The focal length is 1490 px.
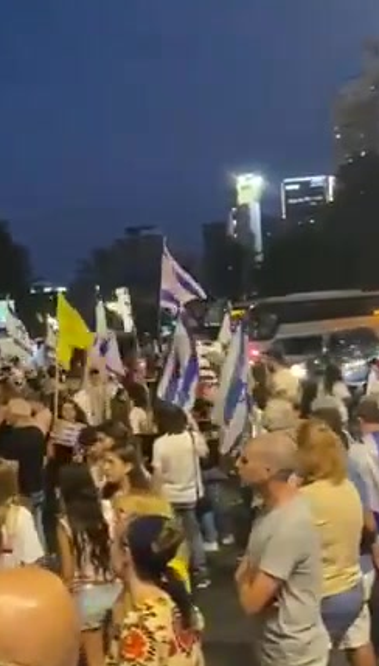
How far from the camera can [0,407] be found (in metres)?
13.7

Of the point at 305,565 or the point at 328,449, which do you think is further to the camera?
the point at 328,449

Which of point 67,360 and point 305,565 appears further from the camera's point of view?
point 67,360

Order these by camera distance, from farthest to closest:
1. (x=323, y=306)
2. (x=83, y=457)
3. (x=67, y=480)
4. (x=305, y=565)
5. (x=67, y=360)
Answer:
(x=323, y=306), (x=67, y=360), (x=83, y=457), (x=67, y=480), (x=305, y=565)

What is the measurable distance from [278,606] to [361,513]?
4.75ft

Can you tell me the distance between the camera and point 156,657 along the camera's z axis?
4.60 meters

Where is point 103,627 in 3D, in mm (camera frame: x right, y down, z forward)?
(-343, 1175, 5919)

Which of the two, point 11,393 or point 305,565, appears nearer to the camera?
point 305,565

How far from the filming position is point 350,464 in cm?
890

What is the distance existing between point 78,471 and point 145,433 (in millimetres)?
5946

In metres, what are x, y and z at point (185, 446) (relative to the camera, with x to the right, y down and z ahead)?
(-0.03, 0.88, 11.60)

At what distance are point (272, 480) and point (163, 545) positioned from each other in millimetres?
1242

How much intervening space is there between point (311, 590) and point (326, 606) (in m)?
1.09

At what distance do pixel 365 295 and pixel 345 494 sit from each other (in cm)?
4734

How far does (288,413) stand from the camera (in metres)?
12.1

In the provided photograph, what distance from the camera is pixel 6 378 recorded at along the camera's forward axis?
665 inches

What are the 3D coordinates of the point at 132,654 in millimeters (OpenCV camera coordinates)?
(-174, 989, 4577)

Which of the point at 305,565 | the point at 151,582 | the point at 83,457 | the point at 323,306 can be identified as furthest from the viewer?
the point at 323,306

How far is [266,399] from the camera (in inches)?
597

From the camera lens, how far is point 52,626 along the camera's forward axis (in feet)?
8.79

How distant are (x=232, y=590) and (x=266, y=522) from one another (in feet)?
20.4

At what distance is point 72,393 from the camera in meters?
15.6

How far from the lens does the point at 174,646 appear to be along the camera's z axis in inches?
184
